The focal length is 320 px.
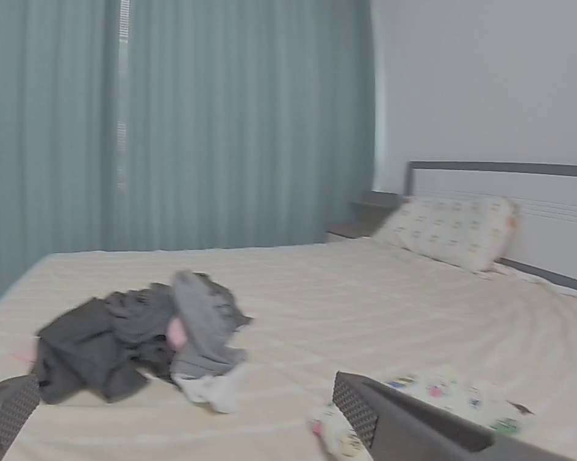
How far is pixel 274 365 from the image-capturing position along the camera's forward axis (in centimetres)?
60.0

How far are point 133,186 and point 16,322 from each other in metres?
1.043

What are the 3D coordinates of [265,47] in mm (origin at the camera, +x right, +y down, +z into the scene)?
(-85, -1061, 1705)

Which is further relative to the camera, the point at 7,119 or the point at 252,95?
the point at 252,95

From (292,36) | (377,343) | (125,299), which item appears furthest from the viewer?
(292,36)

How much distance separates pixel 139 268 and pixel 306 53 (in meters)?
1.606

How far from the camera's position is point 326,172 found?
205.9 centimetres

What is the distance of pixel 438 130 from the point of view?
5.756 feet

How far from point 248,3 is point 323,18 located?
52.3 centimetres

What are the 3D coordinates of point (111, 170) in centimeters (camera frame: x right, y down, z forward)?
(-86.8, -30.7, 139.4)

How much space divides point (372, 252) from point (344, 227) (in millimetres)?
637

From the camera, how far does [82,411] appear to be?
0.367 meters

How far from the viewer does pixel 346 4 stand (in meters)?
1.935

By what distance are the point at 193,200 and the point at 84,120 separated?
71.7 centimetres

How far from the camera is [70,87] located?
1218mm

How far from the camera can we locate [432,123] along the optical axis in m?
1.787

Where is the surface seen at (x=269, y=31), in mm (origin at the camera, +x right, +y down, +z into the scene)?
(-51, -1166, 1701)

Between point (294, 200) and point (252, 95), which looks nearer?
point (252, 95)

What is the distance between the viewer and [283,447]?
0.395 meters

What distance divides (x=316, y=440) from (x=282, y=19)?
2.041m

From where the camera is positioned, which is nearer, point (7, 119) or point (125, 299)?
point (125, 299)

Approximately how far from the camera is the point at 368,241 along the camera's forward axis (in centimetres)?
174.3

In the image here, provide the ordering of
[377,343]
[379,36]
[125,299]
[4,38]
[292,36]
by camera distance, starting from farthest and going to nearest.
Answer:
1. [379,36]
2. [292,36]
3. [4,38]
4. [377,343]
5. [125,299]
